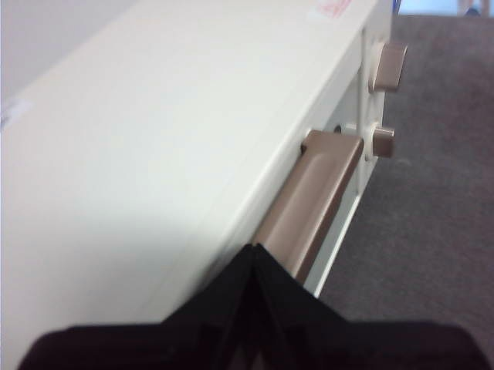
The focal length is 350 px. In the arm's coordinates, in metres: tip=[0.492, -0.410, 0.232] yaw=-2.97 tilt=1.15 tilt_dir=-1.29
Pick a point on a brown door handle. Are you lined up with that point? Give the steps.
Brown door handle: pixel (294, 227)
Where the gripper would land if lowered straight down: (255, 269)
Offset right in the image: about 0.014 m
Offset up in the image: about 0.025 m
Image right, in the arm's axes = (cos(yaw), sin(yaw)) = (cos(-2.97), sin(-2.97)) = (-0.985, -0.171)
Image up, in the arm's axes = (-sin(yaw), cos(yaw)) = (0.171, -0.985)
Move = offset right * image right + offset up * image up = 0.014 * (-0.985, -0.171) + 0.025 * (0.171, -0.985) = (-0.010, -0.027) m
Target = tip + move = (0.492, -0.410) + (-0.010, -0.027) = (0.482, -0.437) m
Length of the move = sqrt((-0.010)^2 + (-0.027)^2) = 0.029 m
Lined up (within 0.02 m)? 0.029 >= 0.02, so no
